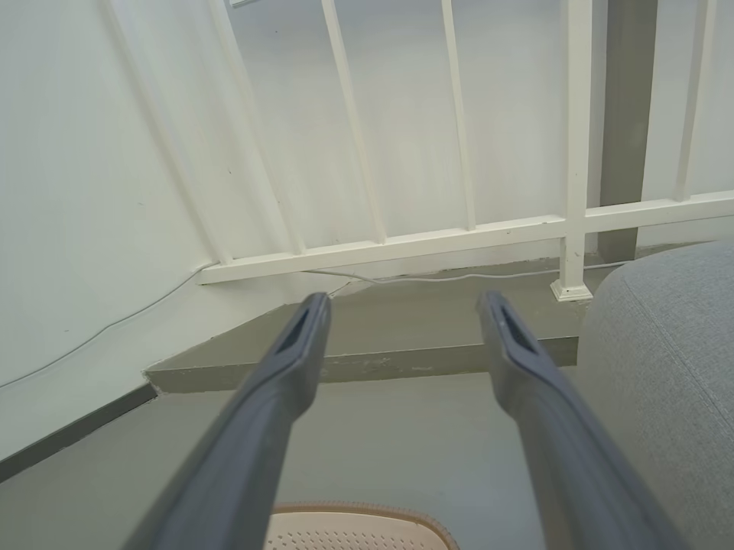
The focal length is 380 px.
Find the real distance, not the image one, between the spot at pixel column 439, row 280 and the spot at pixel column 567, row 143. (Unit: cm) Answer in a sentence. The straight-line distance between the spot at pixel column 439, row 280 and the spot at pixel column 567, row 143 is 40.8 cm.
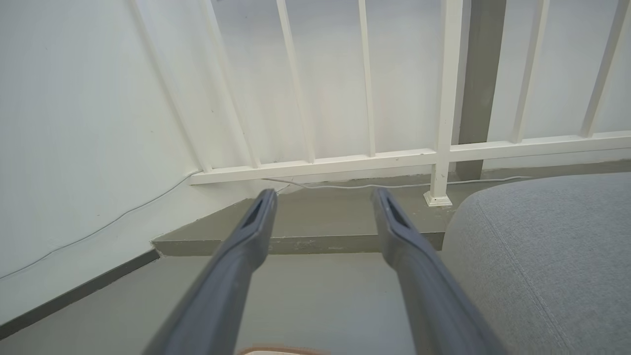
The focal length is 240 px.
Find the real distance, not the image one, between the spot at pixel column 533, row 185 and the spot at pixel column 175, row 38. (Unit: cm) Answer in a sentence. The straight-line distance between the spot at pixel column 533, row 185 and the spot at pixel column 175, row 38 is 96.1 cm.
